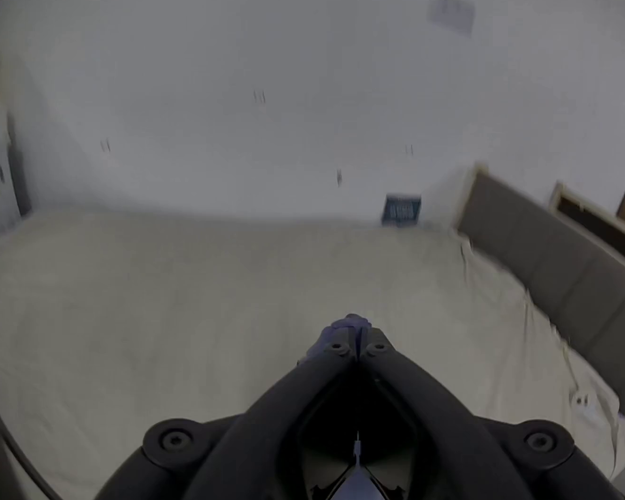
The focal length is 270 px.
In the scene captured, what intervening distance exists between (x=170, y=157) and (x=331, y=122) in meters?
0.631

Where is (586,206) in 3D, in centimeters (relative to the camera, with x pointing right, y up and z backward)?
(158.1, 19.7, -97.8)

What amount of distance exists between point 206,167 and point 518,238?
3.832 ft

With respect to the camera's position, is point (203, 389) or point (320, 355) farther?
point (203, 389)

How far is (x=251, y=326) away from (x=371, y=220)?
0.748 meters

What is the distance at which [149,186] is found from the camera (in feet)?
3.122

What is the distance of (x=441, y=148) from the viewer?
98.6 cm

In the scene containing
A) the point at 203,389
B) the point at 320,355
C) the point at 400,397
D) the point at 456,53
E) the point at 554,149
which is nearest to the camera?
the point at 400,397

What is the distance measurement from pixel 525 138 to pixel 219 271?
1490 millimetres

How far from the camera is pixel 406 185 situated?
107.3cm

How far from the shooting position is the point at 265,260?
2.630ft

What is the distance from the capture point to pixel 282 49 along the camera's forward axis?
0.737 m

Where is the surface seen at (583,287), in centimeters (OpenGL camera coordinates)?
(72.7, -13.9, -47.2)

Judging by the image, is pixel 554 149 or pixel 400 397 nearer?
pixel 400 397

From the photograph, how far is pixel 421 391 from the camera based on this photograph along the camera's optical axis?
0.067 metres

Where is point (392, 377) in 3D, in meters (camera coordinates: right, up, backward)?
(0.023, -0.041, -0.076)

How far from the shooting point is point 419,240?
3.274 feet

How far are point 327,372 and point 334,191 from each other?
1.012 metres

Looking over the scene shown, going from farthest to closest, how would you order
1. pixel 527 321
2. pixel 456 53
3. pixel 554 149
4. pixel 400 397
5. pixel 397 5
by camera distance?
1. pixel 554 149
2. pixel 456 53
3. pixel 397 5
4. pixel 527 321
5. pixel 400 397

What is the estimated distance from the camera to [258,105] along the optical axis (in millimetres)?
842

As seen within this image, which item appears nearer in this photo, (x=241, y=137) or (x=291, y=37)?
(x=291, y=37)

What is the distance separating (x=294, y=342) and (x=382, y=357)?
1.666 feet

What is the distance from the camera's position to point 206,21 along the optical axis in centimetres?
64.8
